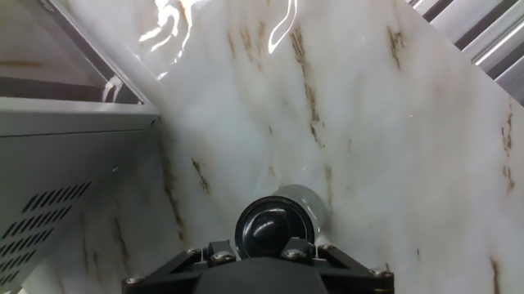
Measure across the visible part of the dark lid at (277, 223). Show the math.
True size: about 6.2 cm
Opposite edges: (235, 239), (307, 213)
Size in the image = sqrt((307 - 235)^2 + (239 - 213)^2) = 77 px
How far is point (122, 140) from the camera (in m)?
0.389
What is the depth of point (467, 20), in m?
0.343
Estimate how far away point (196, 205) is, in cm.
43.6
